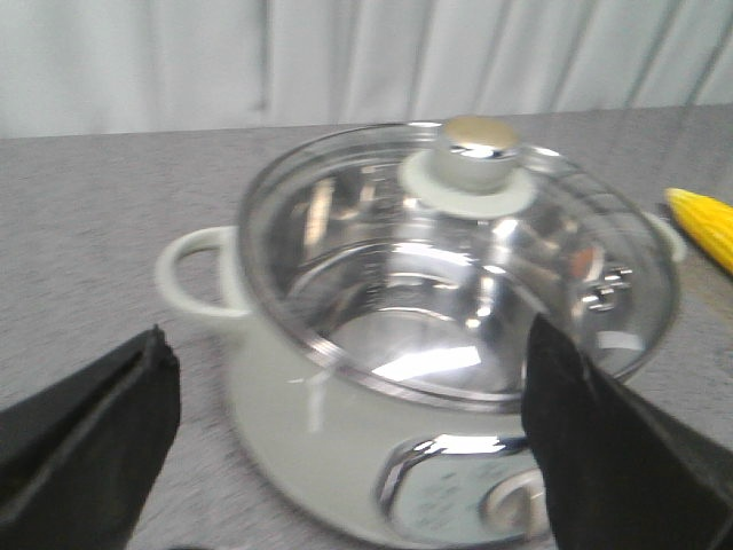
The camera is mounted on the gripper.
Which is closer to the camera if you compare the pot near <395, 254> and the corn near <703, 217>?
pot

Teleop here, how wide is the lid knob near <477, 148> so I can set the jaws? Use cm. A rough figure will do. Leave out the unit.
4

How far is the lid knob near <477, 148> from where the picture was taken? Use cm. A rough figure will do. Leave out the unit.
27

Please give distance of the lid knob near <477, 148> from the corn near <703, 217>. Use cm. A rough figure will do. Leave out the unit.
40

